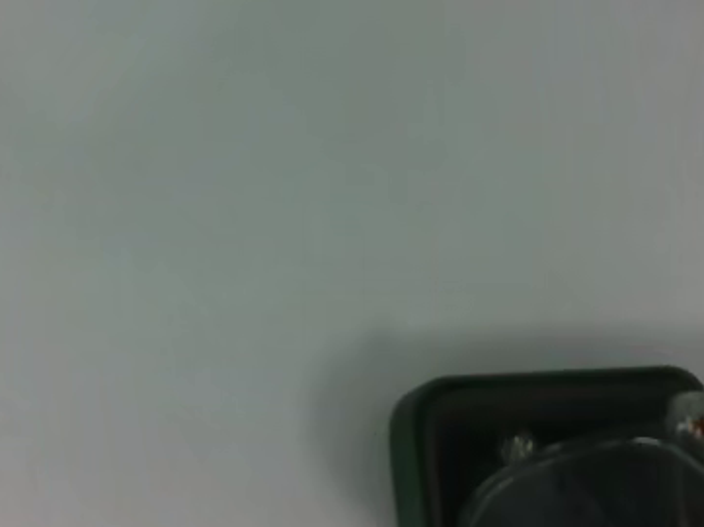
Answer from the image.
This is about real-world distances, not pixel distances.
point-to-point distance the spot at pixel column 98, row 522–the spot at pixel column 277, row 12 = 11.8 centimeters.
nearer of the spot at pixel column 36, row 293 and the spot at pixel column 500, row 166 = The spot at pixel column 36, row 293.
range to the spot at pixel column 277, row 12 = 26.8 centimeters.
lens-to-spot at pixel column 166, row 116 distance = 25.4 centimeters.
